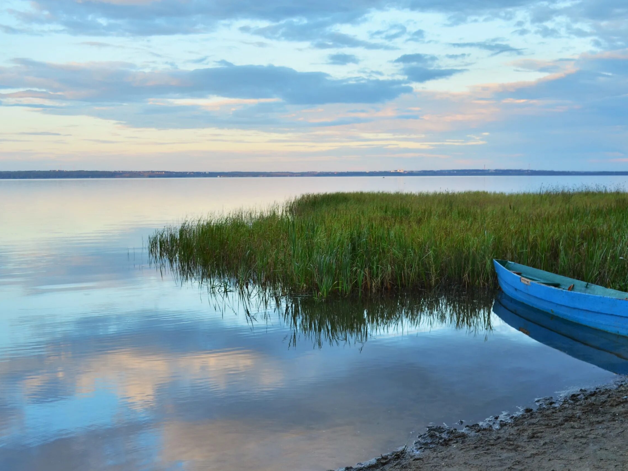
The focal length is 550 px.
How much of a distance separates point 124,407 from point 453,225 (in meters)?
9.29

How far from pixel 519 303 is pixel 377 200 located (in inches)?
507

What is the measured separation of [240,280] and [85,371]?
5.30m

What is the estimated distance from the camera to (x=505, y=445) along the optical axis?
4532mm

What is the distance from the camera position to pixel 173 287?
1355 cm

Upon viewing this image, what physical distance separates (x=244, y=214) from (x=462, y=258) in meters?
10.1

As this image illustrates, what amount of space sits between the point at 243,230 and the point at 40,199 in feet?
158

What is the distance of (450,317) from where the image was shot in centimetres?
1002

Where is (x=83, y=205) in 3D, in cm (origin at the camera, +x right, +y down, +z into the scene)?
(-1916, -253, 4670)

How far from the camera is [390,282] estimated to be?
1119cm

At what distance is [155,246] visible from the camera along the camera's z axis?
1845 cm

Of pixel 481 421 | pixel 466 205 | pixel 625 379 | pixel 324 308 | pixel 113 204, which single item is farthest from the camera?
pixel 113 204

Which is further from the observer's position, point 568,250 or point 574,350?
point 568,250

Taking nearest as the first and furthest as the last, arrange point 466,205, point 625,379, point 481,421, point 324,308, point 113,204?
point 481,421, point 625,379, point 324,308, point 466,205, point 113,204

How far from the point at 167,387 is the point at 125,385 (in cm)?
56

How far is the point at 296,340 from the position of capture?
29.4 ft

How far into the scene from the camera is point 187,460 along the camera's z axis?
5.09 meters

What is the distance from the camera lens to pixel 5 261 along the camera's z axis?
17.8m

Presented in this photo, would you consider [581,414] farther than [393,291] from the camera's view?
No

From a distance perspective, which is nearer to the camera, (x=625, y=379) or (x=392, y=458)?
(x=392, y=458)

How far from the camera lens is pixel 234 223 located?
15.6 meters

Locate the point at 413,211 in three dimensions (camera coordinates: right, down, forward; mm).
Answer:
(3190, -756, 17485)

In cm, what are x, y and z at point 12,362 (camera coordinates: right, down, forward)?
(-438, 185, 820)
